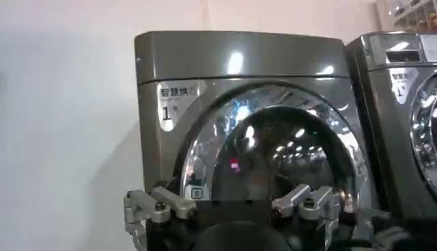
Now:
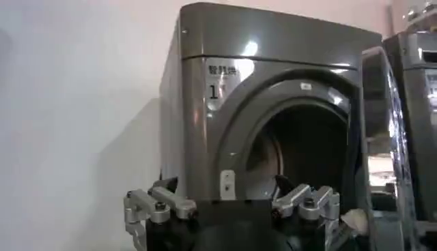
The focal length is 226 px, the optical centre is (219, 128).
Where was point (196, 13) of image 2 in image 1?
[148, 42]
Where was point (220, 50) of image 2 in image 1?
[173, 73]
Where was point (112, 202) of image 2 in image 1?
[105, 221]
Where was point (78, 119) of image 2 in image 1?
[68, 143]
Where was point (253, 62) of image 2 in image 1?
[206, 81]
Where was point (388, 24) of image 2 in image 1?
[375, 20]
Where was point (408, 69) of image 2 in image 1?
[373, 70]
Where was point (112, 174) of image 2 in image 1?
[103, 194]
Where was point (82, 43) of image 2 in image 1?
[68, 72]
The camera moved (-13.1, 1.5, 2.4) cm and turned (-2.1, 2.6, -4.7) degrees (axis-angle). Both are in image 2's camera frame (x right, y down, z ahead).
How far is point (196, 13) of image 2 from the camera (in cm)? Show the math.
In image 1: (148, 42)
Lens distortion: small
Without the rotation = (148, 42) rotated by (2.1, -2.6, 4.7) degrees = (143, 25)
Disparity in x = 143 - 196 = -53 px
Pixels from centre = 143 - 219 = -76 px
Depth = (focal length × move right - pixels from centre × move ahead) / disparity = (226 × (-13.1) - (-76) × 2.4) / (-53) = (-2960.6 - (-182.4)) / (-53) = -2778.2 / (-53) = 52.4 cm
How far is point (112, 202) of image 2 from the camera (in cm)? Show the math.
In image 1: (105, 221)
Lens distortion: small
Without the rotation = (105, 221) rotated by (2.1, -2.6, 4.7) degrees = (86, 204)
Disparity in x = 86 - 112 = -26 px
Pixels from centre = 86 - 219 = -133 px
Depth = (focal length × move right - pixels from centre × move ahead) / disparity = (226 × (-13.1) - (-133) × 2.4) / (-26) = (-2960.6 - (-319.2)) / (-26) = -2641.4 / (-26) = 101.6 cm
